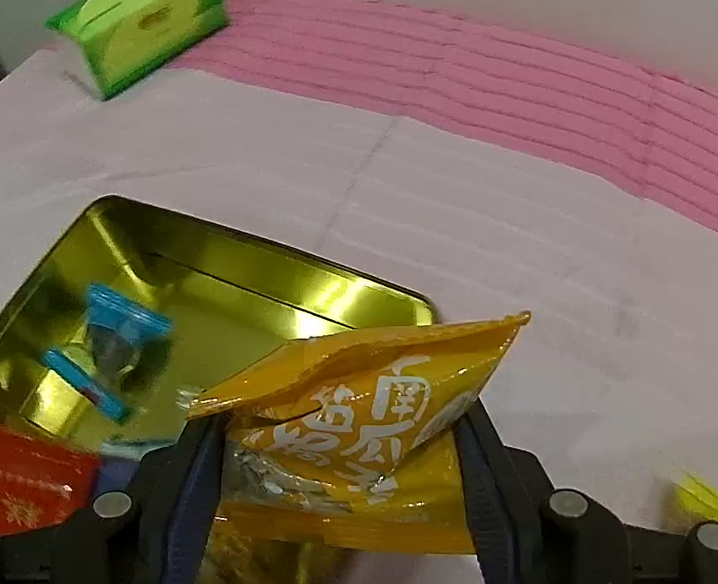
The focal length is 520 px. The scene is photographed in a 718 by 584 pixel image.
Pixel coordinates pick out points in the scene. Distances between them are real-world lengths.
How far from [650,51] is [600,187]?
15.6cm

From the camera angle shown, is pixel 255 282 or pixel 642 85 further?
pixel 642 85

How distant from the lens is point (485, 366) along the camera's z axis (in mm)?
103

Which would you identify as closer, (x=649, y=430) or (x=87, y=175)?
(x=649, y=430)

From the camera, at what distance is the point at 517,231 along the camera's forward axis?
26.1 cm

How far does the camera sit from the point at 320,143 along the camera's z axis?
30.8 centimetres

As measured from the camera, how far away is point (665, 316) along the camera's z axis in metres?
0.23

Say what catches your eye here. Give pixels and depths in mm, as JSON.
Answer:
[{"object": "yellow snack bag", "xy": [360, 424], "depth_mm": 98}, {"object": "red packet", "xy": [22, 487], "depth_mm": 166}, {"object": "blue-ended wrapped sweet", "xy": [111, 348], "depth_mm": 209}, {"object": "gold tin", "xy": [64, 255], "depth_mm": 217}, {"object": "green tissue pack", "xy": [140, 26], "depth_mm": 346}]

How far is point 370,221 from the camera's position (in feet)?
0.89

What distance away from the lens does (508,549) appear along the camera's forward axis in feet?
0.24

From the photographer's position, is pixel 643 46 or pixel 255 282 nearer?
pixel 255 282

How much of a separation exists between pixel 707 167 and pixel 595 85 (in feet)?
0.33

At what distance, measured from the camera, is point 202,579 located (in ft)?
0.50

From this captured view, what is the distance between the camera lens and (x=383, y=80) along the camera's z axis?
1.117 feet

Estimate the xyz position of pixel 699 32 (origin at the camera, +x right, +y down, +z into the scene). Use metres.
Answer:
(0.251, -0.185, 0.286)

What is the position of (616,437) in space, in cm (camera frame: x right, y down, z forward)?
(10.9, 6.2, 19.7)

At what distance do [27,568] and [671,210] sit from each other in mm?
320

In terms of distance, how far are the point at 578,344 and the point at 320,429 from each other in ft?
0.54
